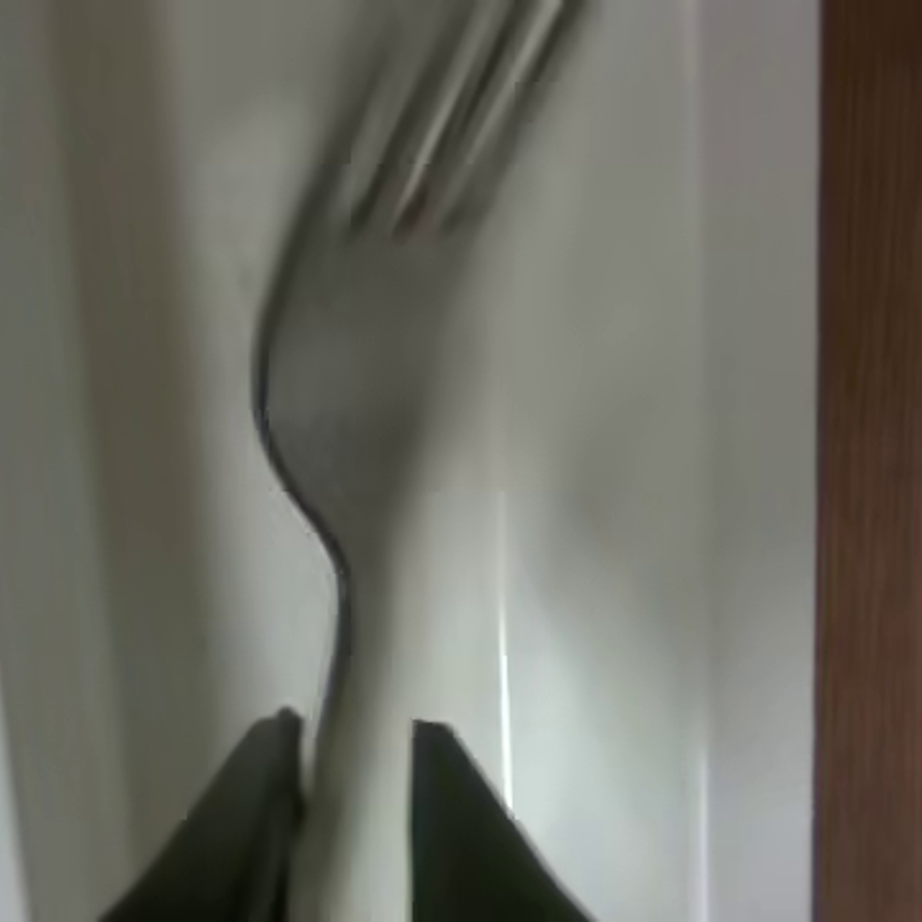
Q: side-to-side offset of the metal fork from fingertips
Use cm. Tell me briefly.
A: From here, 0.3 centimetres to the right.
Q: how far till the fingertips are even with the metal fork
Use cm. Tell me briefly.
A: Something like 7.8 centimetres.
